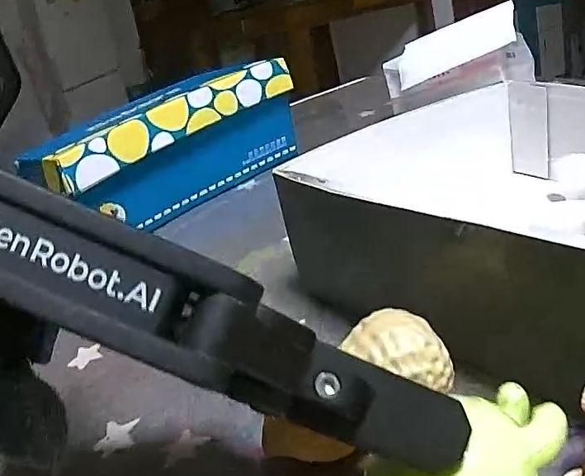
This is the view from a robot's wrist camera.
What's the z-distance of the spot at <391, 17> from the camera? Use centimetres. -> 273.4 centimetres.
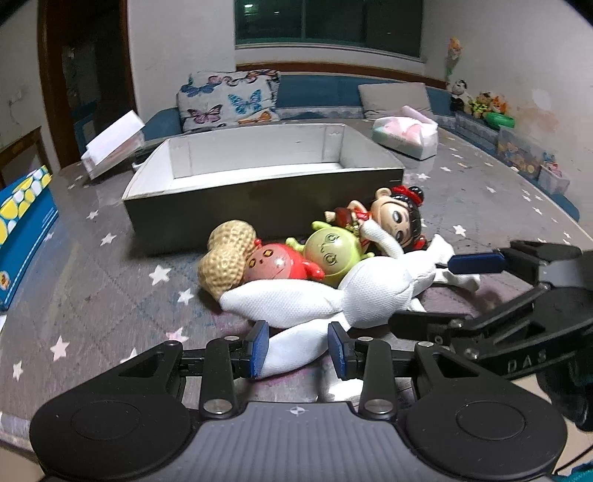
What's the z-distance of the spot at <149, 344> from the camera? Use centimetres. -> 19.0 centimetres.
